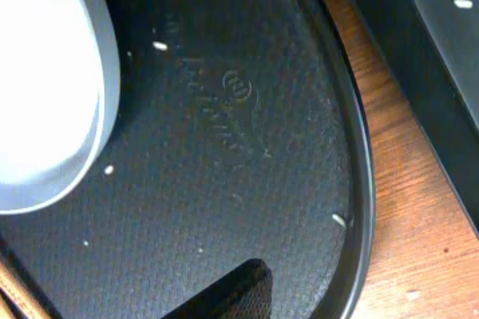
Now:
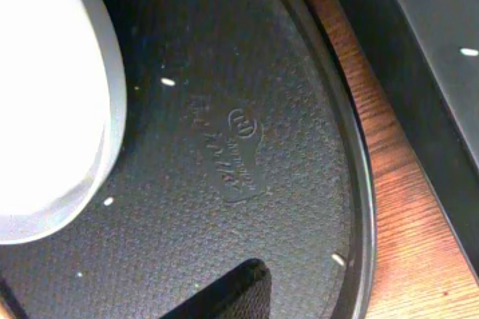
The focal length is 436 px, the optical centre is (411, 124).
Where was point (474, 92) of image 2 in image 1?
[469, 45]
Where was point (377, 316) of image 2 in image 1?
[379, 275]
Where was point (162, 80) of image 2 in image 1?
[154, 45]
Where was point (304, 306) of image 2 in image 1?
[307, 267]
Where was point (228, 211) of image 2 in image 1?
[227, 176]
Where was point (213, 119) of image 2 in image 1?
[208, 83]
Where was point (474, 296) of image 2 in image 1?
[474, 252]
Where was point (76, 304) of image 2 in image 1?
[85, 273]
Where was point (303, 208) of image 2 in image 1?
[301, 170]
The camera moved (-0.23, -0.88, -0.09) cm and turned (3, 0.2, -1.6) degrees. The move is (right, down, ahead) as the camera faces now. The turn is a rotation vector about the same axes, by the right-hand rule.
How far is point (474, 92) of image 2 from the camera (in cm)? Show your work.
In image 1: (469, 45)
Lens distortion: small
Corrected for the turn = (469, 45) rotated by (-3, -0.2, 1.6) degrees = (469, 70)
Disparity in y = 70 - 92 = -22 px
Pixels from centre = 70 - 124 = -54 px
Depth = (focal length × move down - pixels from centre × move ahead) / disparity = (436 × (-0.88) - (-54) × (-0.09)) / (-22) = (-383.68 - 4.86) / (-22) = -388.54 / (-22) = 17.7 cm
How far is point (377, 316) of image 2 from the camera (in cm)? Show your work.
In image 1: (379, 275)
Lens distortion: small
Corrected for the turn = (379, 275) rotated by (-3, -0.2, 1.6) degrees = (372, 300)
Disparity in y = 300 - 316 = -16 px
Pixels from centre = 300 - 124 = 176 px
Depth = (focal length × move down - pixels from centre × move ahead) / disparity = (436 × (-0.88) - 176 × (-0.09)) / (-16) = (-383.68 - (-15.84)) / (-16) = -367.84 / (-16) = 23.0 cm
